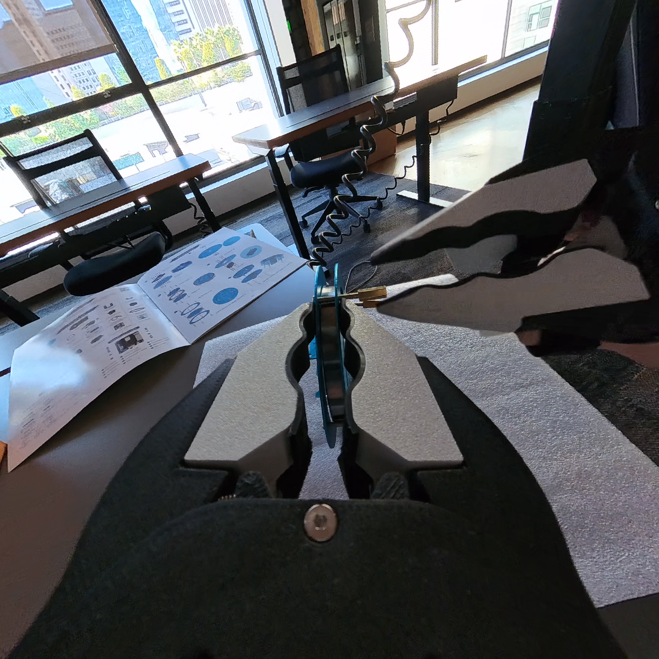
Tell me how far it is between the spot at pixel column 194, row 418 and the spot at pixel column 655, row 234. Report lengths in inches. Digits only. 6.8
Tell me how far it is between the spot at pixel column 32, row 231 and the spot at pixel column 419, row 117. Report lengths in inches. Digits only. 80.6
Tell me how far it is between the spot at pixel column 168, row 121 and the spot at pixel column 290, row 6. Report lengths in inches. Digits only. 60.1
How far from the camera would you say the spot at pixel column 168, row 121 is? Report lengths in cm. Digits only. 266.1
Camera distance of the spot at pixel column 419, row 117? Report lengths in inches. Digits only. 68.6
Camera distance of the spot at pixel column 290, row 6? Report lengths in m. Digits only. 2.513
